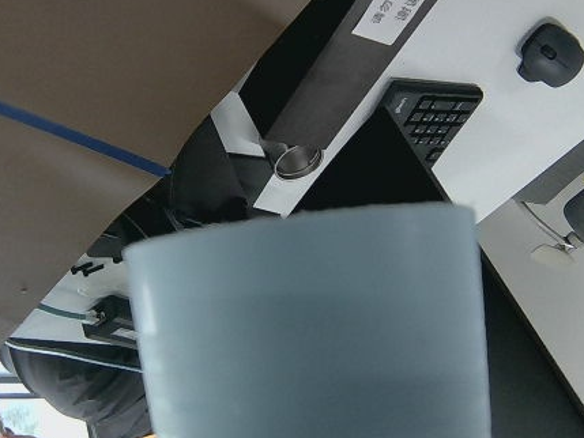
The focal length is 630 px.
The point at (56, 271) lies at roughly 22 inches from the camera.
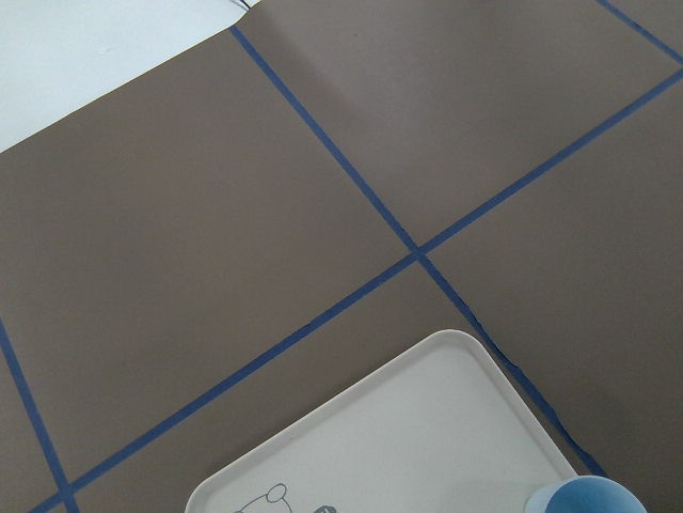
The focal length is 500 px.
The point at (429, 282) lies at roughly 20 inches from the camera.
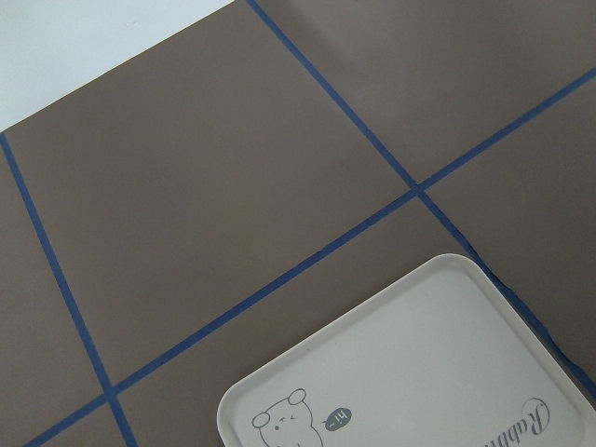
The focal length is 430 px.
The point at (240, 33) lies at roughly 24 inches from the camera.
